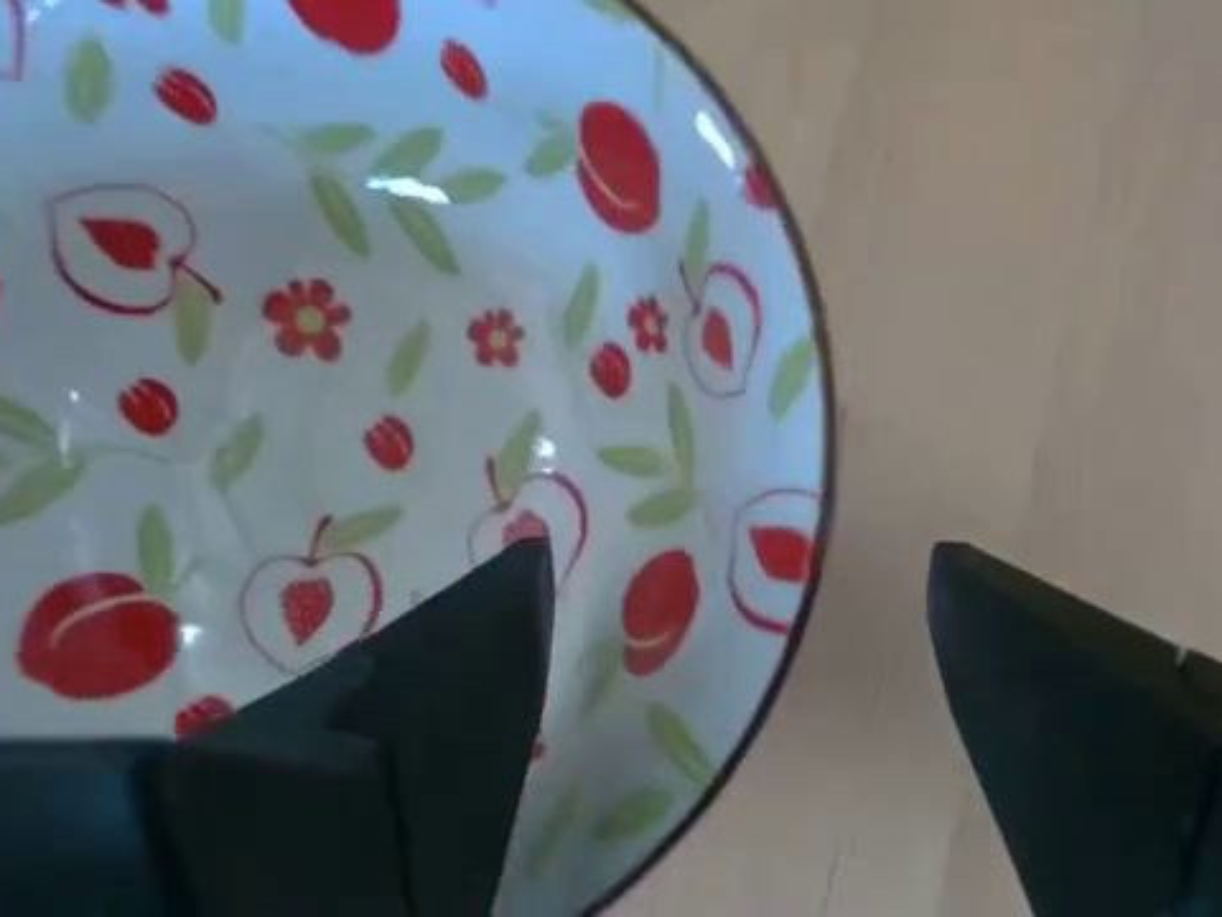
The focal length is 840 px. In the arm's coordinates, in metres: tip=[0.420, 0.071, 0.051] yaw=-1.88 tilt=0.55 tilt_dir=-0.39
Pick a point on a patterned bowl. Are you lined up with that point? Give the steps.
Patterned bowl: pixel (334, 296)
Going straight down, the gripper lands at: (700, 603)
Error right in the image ≈ -0.071 m
Error up in the image ≈ 0.058 m
Image right, in the arm's axes = (cos(yaw), sin(yaw)) = (cos(-1.88), sin(-1.88)) = (-0.304, -0.953)
Image up, in the arm's axes = (-sin(yaw), cos(yaw)) = (0.953, -0.304)
Move = error right × image right + error up × image up = -0.071 × (-0.304, -0.953) + 0.058 × (0.953, -0.304) = (0.077, 0.050) m
Goal = tip + move = (0.420, 0.071) + (0.077, 0.050) = (0.497, 0.121) m
Distance to move = √(0.077² + 0.050²) = 0.092 m
Lined up (within 0.02 m)? 0.092 ≥ 0.02, so no
